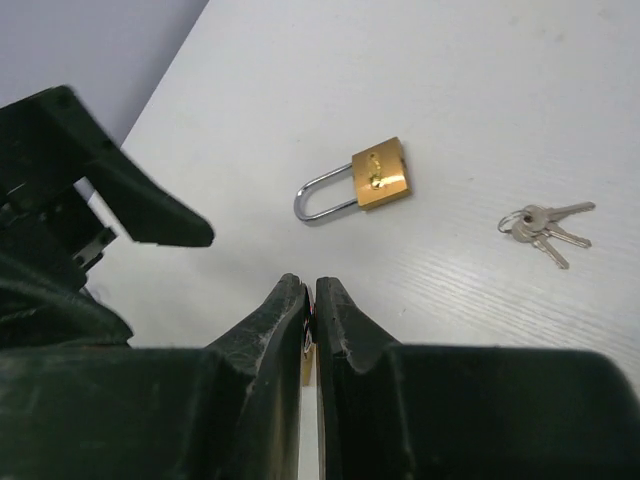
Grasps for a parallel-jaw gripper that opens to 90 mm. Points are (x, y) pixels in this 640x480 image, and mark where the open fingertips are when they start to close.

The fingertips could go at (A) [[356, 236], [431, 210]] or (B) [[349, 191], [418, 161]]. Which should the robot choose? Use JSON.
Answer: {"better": "B", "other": "misses"}

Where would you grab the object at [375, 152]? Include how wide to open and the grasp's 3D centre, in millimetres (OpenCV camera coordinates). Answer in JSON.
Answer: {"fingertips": [[348, 190], [419, 162]], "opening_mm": 68, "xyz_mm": [57, -53, 345]}

